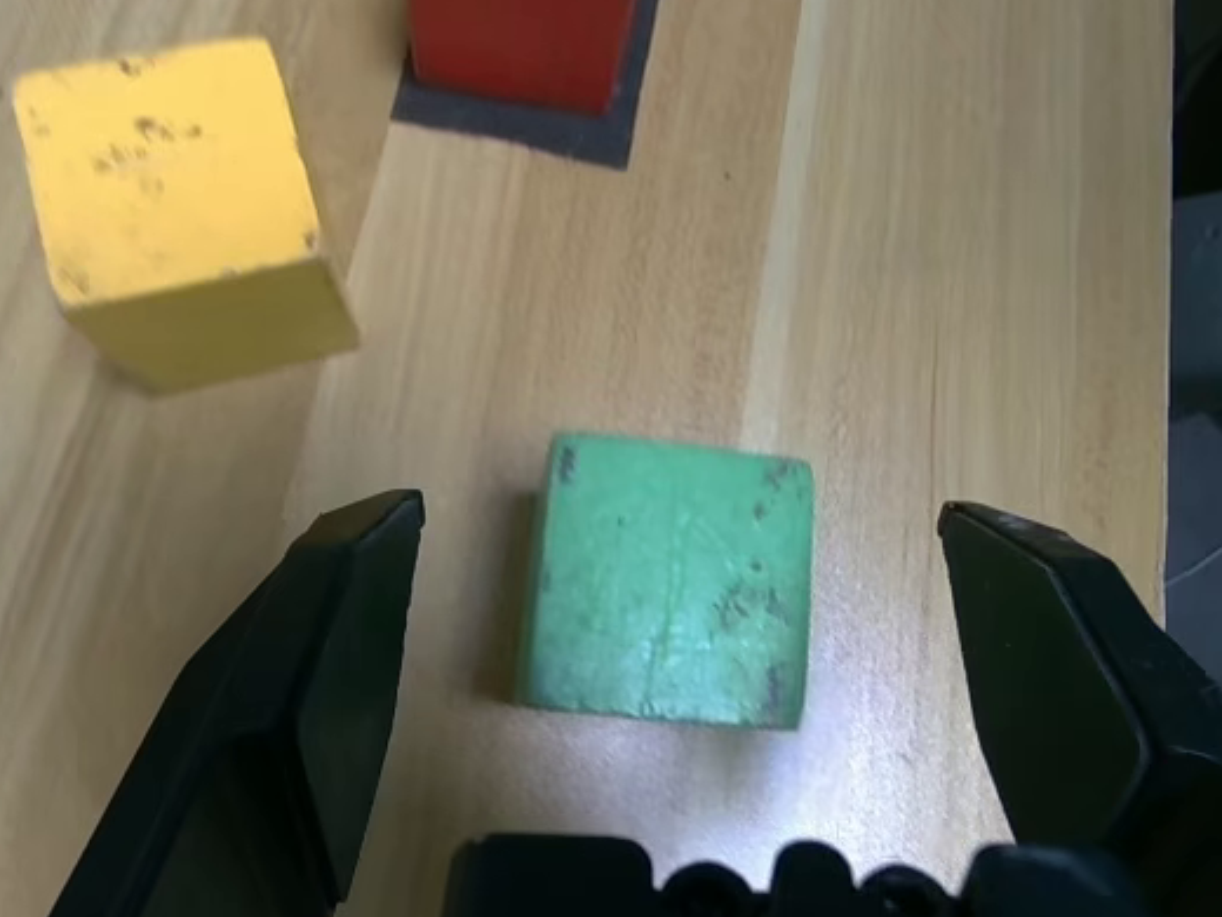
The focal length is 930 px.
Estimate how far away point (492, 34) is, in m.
0.170
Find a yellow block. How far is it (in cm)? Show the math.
Position in the image: (165, 170)
Edges: (142, 58), (221, 380)
Span in pixels = √((221 - 142)² + (380 - 58)²) = 332 px
Real span ≈ 5.2 cm
Distance from the camera = focal length × real span / span in pixels = 930 × 5.2 / 332 = 14.6 cm
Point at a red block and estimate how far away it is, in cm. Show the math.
Position in the image: (520, 1)
Edges: (410, 16), (630, 16)
Span in pixels = 630 - 410 = 220 px
Real span ≈ 4.0 cm
Distance from the camera = focal length × real span / span in pixels = 930 × 4.0 / 220 = 16.9 cm
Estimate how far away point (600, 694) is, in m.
0.123
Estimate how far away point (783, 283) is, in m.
0.186
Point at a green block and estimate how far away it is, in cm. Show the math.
Position in the image: (673, 551)
Edges: (532, 567), (810, 596)
Span in pixels = √((810 - 532)² + (596 - 567)²) = 280 px
Real span ≈ 3.9 cm
Distance from the camera = focal length × real span / span in pixels = 930 × 3.9 / 280 = 13.0 cm
